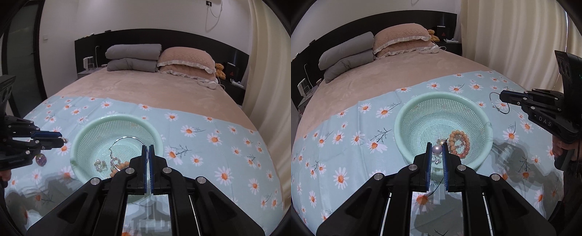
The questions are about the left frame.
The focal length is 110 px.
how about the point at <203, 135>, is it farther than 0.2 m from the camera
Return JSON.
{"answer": true}
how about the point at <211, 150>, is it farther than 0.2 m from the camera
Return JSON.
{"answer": true}
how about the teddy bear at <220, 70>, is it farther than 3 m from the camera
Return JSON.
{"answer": false}
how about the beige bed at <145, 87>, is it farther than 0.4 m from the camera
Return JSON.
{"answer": true}
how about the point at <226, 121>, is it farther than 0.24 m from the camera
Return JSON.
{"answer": true}
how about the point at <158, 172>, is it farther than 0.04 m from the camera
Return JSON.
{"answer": true}
